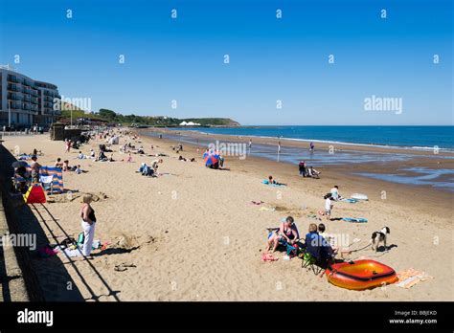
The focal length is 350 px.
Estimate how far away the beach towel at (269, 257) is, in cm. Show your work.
Edges: (261, 258), (278, 258)
Real span: about 40.0 cm
Span in pixels = 278 - 261 = 17 px
Distance = focal length * real span / span in pixels = 350 * 40.0 / 17 = 823.5 cm
